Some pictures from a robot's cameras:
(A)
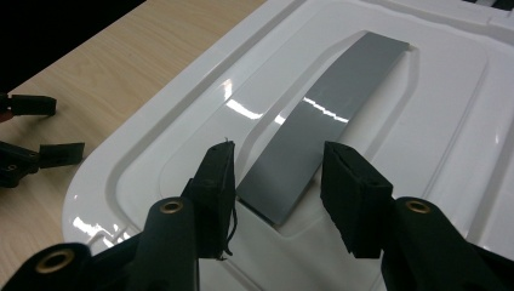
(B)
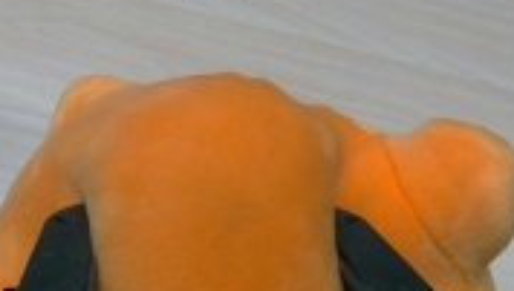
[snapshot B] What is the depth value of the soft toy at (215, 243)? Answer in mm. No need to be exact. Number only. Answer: 82
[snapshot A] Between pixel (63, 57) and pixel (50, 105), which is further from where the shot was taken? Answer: pixel (63, 57)
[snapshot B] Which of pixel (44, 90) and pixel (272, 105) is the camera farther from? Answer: pixel (44, 90)
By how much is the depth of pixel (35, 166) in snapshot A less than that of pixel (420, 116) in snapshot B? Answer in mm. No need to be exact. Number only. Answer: 117
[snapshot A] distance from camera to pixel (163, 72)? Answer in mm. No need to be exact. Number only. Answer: 350
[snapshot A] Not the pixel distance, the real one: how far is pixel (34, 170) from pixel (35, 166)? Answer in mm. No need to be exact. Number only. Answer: 5
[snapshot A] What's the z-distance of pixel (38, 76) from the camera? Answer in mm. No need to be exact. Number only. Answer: 377
